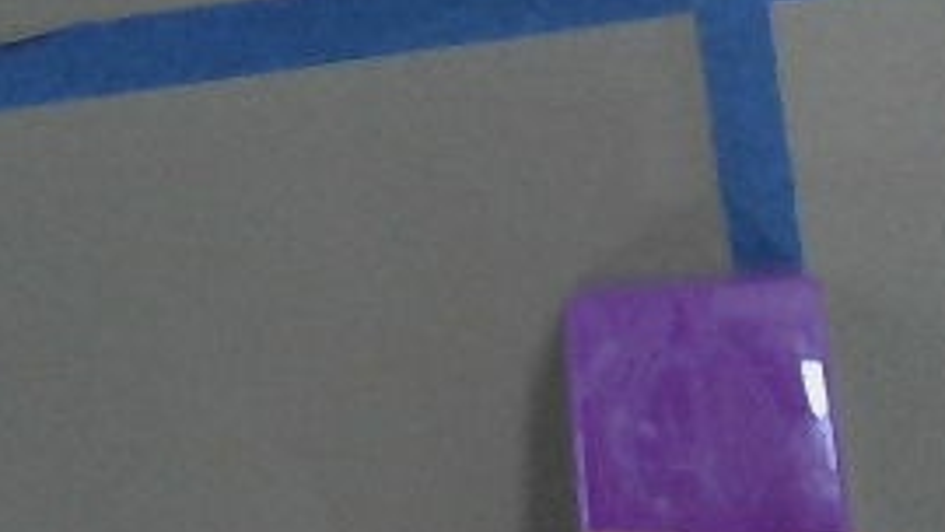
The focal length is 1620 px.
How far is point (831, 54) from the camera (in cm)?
21.4
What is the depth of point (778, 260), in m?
0.214
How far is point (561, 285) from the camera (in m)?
0.215
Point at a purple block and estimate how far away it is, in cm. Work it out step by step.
Position in the image: (694, 376)
Opposite edges: (576, 424), (827, 404)
Span in the image = sqrt((827 - 576)^2 + (424 - 404)^2) = 252 px
Actual span: about 3.0 cm
Depth = focal length * actual span / span in the image = 1620 * 3.0 / 252 = 19.3 cm
